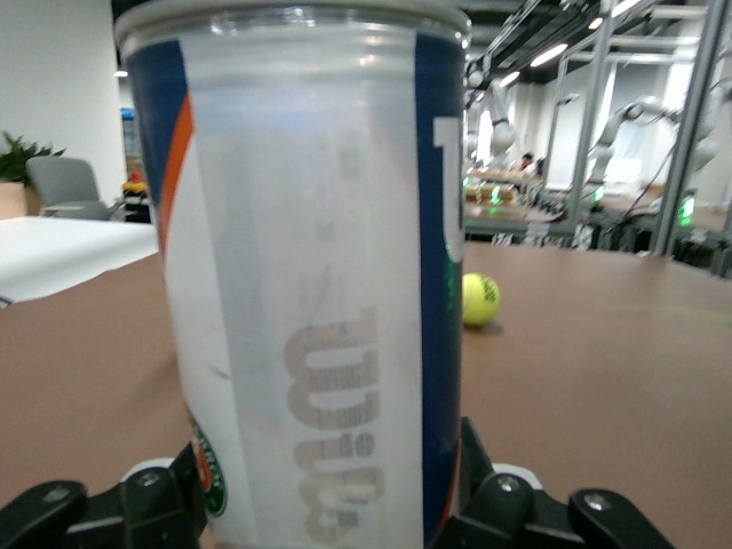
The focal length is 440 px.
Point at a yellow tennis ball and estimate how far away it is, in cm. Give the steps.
Pixel: (482, 294)
Opposite edges: (481, 275), (481, 325)
Span in pixels = 325 - 275 = 50 px
Physical span ~ 6.4 cm
Distance from the camera = focal length * physical span / span in pixels = 440 * 6.4 / 50 = 56.3 cm
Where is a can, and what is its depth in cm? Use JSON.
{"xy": [301, 125], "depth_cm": 7.5}
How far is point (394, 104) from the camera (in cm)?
7.9
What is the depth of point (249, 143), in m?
0.076
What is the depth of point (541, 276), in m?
0.876
